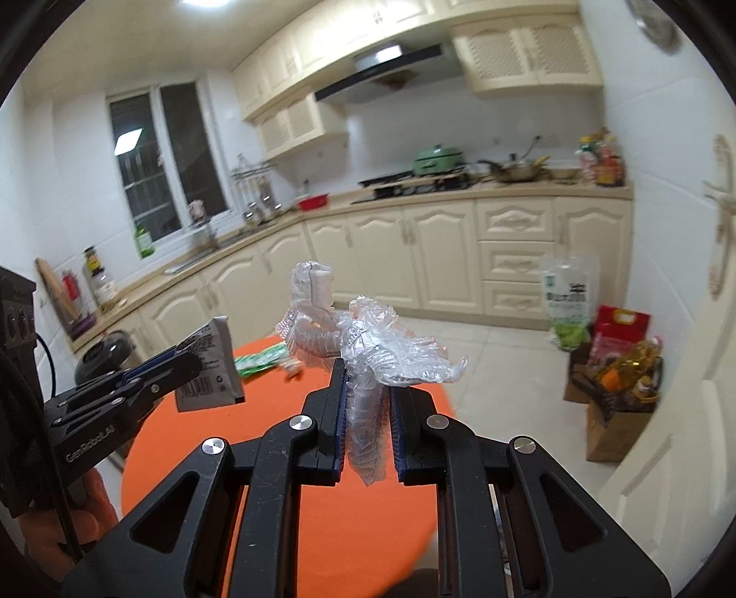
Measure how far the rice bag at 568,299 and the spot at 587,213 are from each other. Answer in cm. Estimated: 43.3 centimetres.
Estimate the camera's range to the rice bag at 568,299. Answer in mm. About 1156 millimetres.
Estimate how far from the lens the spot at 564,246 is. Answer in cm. Maybe 115.5 centimetres.
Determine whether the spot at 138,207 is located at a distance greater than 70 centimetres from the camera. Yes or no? yes
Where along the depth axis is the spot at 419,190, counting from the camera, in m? I'd estimate 1.587 metres.
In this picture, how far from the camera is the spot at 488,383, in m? Its depth is about 1.261 metres.
